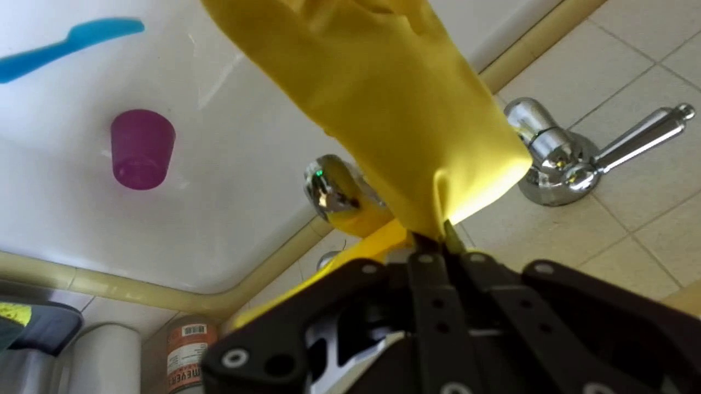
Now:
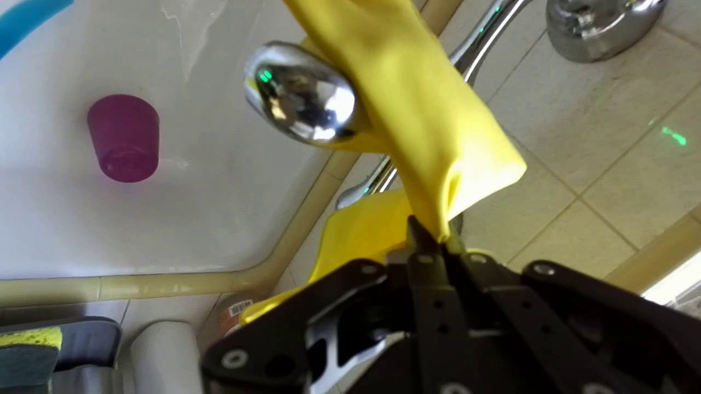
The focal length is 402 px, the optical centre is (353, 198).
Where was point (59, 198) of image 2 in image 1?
[61, 186]
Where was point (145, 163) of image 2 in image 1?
[153, 175]
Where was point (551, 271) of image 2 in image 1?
on the gripper
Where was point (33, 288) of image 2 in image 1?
[12, 263]
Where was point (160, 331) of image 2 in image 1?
[110, 334]
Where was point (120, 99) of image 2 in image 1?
[146, 114]
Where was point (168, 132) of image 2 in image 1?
[178, 152]
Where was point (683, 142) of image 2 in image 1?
hidden
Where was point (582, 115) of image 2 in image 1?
[528, 243]
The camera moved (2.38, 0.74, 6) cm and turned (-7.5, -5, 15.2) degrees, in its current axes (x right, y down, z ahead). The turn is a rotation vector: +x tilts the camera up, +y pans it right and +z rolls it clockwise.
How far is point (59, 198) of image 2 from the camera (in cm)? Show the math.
Same point in image 1: (61, 186)
Lens distortion: small
Without the rotation = (61, 186) rotated by (7.5, 5, -15.2) degrees = (111, 204)
Shift in x = 111 − 59 = 52 px
Pixels from centre = 111 − 353 = -242 px
Depth = (focal length × move right − pixels from centre × move ahead) ÷ shift = (402 × 2.38 − (-242) × 6) ÷ 52 = (956.76 − (-1452)) ÷ 52 = 2408.76 ÷ 52 = 46.3 cm
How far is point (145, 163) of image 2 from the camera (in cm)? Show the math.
Same point in image 1: (153, 175)
Lens distortion: small
Without the rotation = (153, 175) rotated by (7.5, 5, -15.2) degrees = (188, 172)
Shift in x = 188 − 145 = 43 px
Pixels from centre = 188 − 353 = -165 px
Depth = (focal length × move right − pixels from centre × move ahead) ÷ shift = (402 × 2.38 − (-165) × 6) ÷ 43 = (956.76 − (-990)) ÷ 43 = 1946.76 ÷ 43 = 45.3 cm
